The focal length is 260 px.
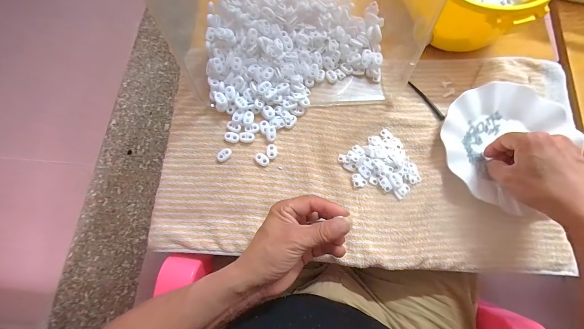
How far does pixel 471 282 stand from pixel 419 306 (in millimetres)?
88

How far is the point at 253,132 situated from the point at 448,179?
289 mm

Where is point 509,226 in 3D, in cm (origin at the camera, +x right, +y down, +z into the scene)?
(28.3, 8.1, 33.6)

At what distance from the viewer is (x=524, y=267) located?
33.3 cm

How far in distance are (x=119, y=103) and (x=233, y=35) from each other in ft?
2.945

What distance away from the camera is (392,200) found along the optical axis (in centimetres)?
36.0

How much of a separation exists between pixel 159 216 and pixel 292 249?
0.207 meters

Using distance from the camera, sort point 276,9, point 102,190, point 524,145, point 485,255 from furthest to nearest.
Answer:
point 102,190
point 276,9
point 485,255
point 524,145

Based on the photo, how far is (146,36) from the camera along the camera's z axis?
43.37 inches

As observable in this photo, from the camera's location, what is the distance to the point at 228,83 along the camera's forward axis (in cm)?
38.6

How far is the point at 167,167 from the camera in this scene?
37.5 cm

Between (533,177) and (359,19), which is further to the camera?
(359,19)

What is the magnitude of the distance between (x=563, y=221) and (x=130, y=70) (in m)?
1.321

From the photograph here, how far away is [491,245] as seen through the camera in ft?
1.116

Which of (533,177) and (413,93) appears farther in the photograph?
(413,93)

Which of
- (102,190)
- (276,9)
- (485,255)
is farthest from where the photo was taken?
(102,190)

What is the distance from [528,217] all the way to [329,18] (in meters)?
0.390

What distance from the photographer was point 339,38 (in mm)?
409

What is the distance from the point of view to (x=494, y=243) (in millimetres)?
339

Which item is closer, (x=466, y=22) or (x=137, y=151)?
(x=466, y=22)

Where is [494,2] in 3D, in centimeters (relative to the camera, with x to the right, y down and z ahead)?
(30.0, -23.9, 38.3)

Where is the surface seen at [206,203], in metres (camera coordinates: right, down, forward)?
(-0.120, 0.054, 0.362)

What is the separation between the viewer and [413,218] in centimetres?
34.9
